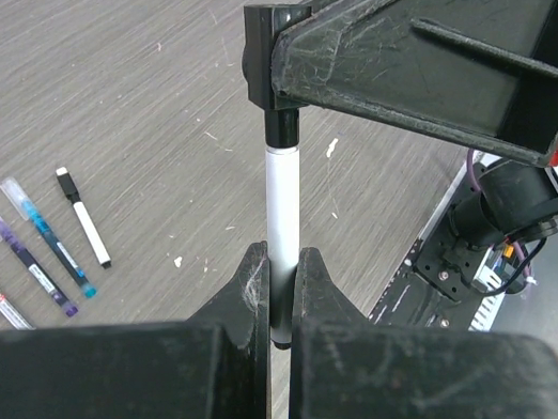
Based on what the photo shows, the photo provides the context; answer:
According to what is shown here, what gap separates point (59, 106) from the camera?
0.450 metres

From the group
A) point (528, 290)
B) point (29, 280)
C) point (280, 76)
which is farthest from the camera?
point (528, 290)

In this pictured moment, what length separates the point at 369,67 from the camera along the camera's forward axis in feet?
0.316

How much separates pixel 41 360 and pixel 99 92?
0.492 m

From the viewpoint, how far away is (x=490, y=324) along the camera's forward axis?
49.0cm

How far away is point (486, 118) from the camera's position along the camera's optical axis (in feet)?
0.381

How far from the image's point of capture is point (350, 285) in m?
0.461

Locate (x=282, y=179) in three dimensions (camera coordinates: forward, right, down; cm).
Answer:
(11.2, 0.1, -0.8)

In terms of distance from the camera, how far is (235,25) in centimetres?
55.9

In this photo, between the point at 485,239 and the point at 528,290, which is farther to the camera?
the point at 528,290

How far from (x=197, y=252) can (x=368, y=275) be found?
7.54 inches

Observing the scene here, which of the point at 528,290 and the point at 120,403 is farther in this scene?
the point at 528,290

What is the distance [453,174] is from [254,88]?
52.1 centimetres

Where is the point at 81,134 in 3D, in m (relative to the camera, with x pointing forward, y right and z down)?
(0.445, -0.210, -0.080)

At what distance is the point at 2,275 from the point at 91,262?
74mm

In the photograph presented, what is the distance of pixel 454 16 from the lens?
0.327 feet

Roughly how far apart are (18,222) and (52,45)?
21.6 cm

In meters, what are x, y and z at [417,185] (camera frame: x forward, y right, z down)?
(0.540, 0.180, -0.031)

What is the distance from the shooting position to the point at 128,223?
423 mm

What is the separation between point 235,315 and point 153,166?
1.298 feet

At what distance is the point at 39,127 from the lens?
0.435 m

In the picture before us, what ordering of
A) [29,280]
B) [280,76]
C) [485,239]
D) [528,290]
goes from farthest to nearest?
[528,290] > [485,239] > [29,280] > [280,76]

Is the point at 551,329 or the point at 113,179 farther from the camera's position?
the point at 551,329
